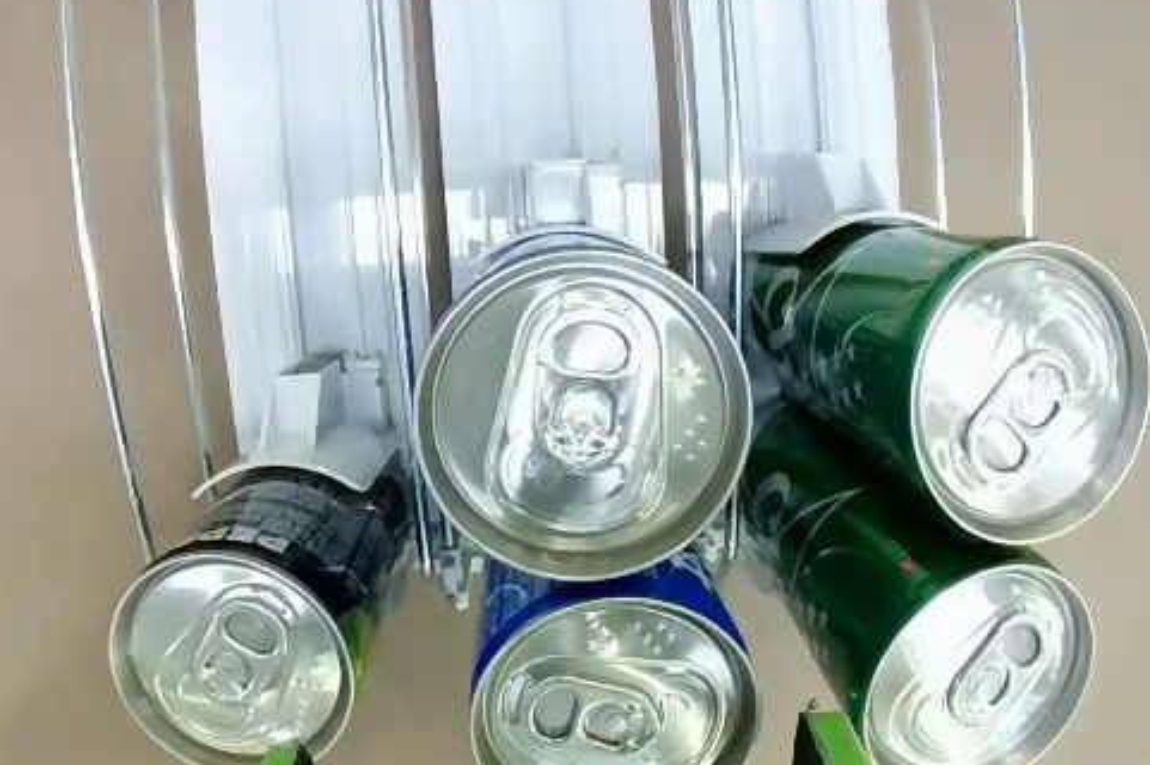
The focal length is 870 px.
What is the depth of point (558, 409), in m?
0.127
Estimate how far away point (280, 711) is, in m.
0.169
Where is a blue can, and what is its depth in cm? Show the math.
Location: (615, 718)
Edge pixels: (474, 705), (753, 688)
Apparent size = √((753 - 474)² + (705 - 688)²) = 280 px
True size ≈ 4.9 cm
Depth = focal length · true size / apparent size = 870 · 4.9 / 280 = 15.2 cm
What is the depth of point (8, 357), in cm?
27.3
